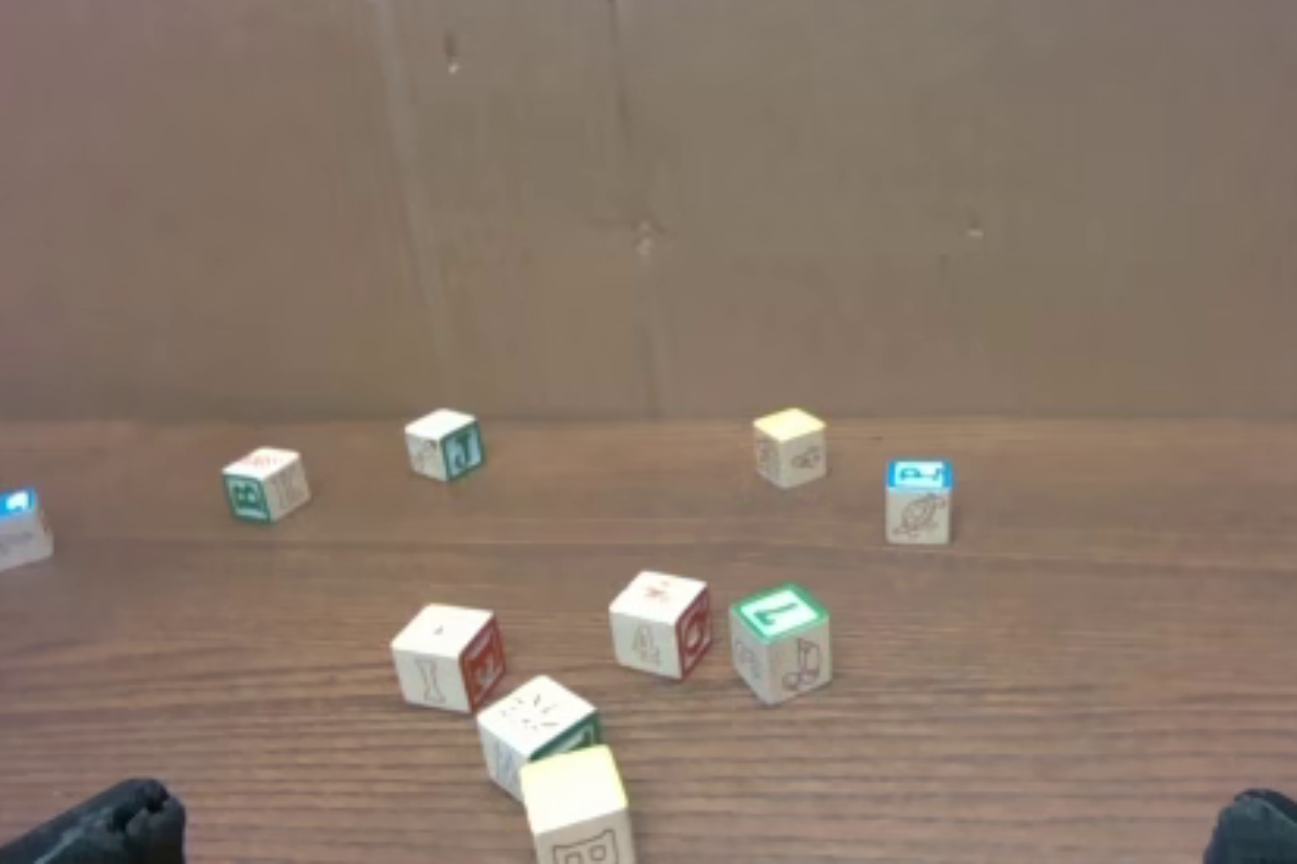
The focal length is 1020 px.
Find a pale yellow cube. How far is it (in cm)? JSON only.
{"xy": [576, 796], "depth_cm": 31.3}
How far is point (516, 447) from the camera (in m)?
0.63
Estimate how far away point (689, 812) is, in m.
0.34
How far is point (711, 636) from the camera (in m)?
0.42
